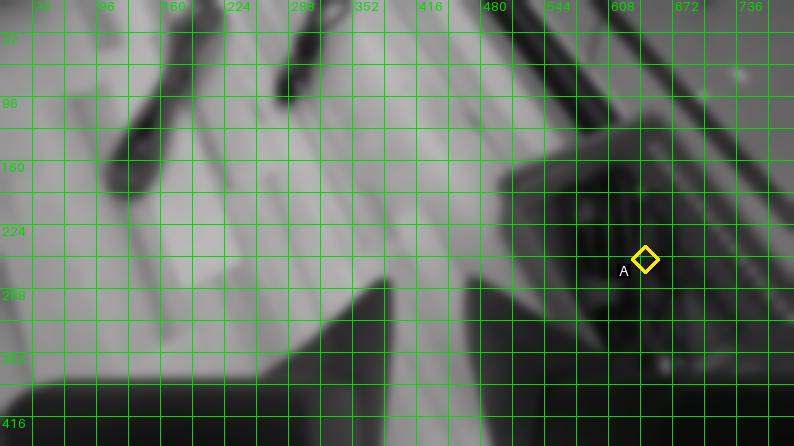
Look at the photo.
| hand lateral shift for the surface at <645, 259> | 12.9 centimeters right |
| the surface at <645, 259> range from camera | 22.1 centimeters |
